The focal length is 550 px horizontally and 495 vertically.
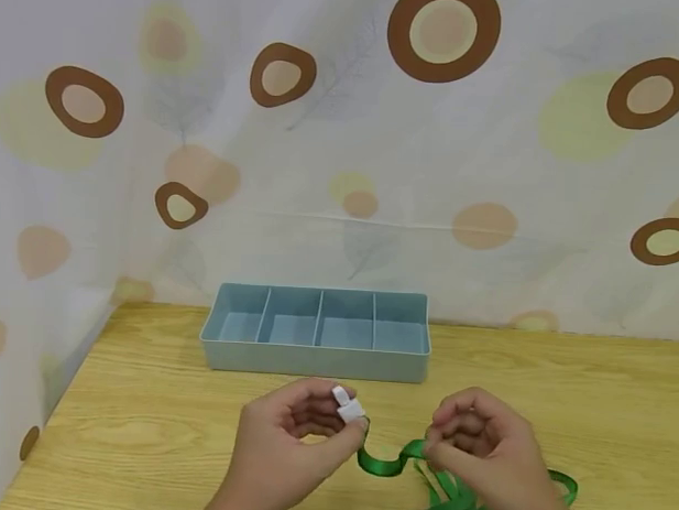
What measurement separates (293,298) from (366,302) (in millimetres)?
104

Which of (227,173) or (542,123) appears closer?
(542,123)

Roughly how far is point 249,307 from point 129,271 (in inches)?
6.93

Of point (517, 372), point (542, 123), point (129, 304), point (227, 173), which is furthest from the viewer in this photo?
point (129, 304)

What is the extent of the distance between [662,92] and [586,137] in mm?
75

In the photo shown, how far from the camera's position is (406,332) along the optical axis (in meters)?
0.76

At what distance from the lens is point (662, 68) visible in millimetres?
512

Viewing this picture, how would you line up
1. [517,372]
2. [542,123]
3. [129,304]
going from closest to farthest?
1. [542,123]
2. [517,372]
3. [129,304]

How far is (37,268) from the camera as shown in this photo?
0.61 m

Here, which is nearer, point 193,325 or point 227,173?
point 227,173

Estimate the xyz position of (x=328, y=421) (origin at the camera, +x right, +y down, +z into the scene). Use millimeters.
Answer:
(-10, 160, 464)

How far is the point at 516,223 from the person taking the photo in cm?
64.8

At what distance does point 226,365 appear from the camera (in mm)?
700

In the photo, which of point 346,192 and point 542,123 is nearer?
point 542,123

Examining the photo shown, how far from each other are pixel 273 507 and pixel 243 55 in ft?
1.47

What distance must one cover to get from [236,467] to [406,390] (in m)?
0.33

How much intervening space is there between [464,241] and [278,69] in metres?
0.31

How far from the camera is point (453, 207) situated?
0.64m

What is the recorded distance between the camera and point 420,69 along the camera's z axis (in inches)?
21.16

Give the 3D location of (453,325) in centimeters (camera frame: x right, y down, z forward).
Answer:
(16.0, 11.0, 76.5)

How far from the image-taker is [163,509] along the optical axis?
0.57m

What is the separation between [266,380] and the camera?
0.70m

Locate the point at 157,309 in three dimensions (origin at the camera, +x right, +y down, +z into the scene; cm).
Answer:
(-26.9, 8.9, 79.6)
